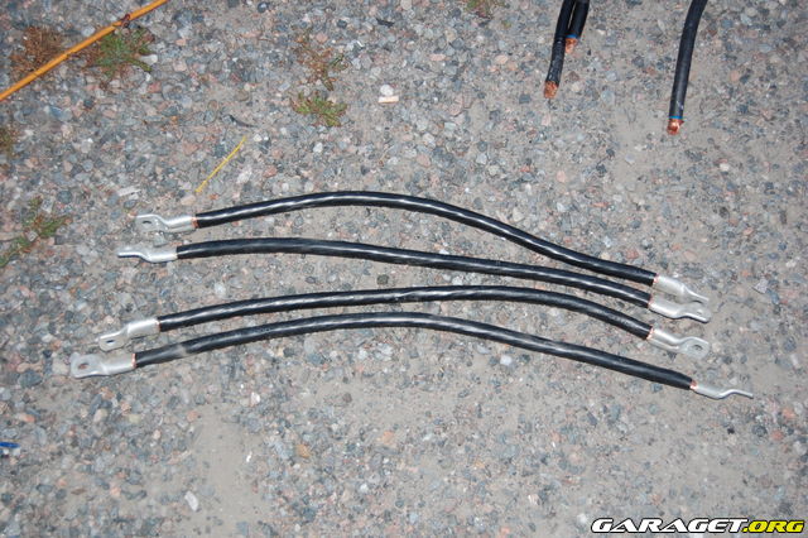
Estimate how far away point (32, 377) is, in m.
1.073
